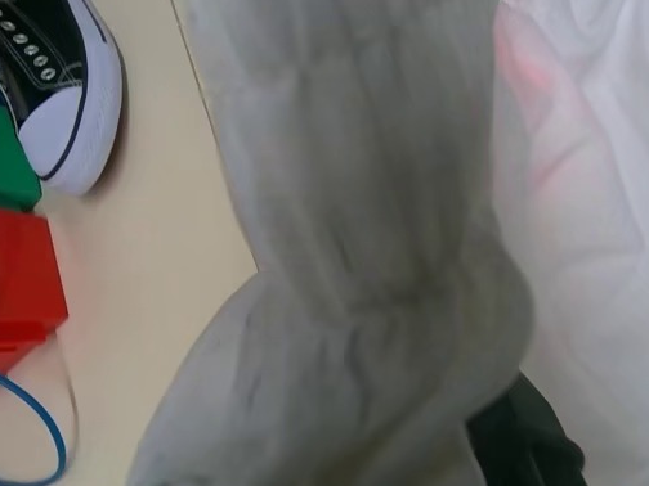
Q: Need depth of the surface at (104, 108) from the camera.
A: 359 mm
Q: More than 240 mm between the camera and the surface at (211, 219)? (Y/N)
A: Y
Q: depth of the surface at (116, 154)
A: 385 mm
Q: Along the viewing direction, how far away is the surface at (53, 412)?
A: 410 mm
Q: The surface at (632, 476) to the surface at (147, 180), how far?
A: 325 mm
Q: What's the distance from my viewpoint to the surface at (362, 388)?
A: 73 mm
